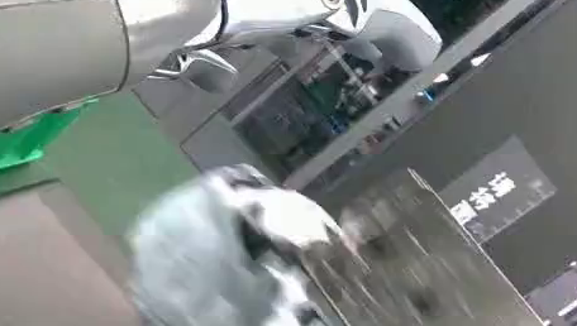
Question: depth from camera for pixel <475, 190>
Answer: Approximately 35.5 centimeters.

Question: What is the depth value of pixel <478, 113>?
Answer: Approximately 35.3 centimeters.

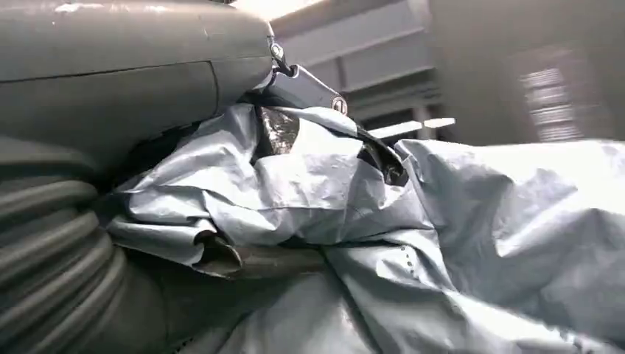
Question: depth from camera for pixel <441, 51>
Answer: Approximately 27.0 centimeters.

